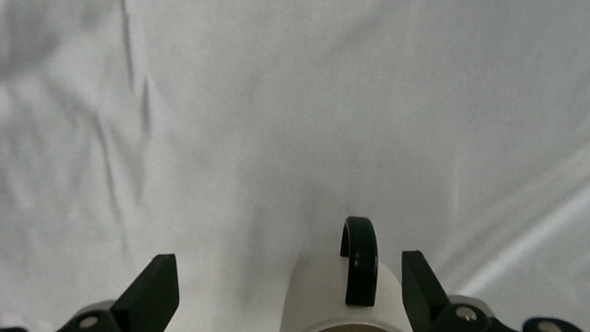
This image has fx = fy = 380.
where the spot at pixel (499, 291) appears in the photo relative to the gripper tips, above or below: Below.
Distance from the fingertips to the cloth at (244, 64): 13.7 cm.
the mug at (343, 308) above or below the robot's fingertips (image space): Below.
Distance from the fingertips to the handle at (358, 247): 3.6 cm.
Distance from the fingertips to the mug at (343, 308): 4.8 cm.
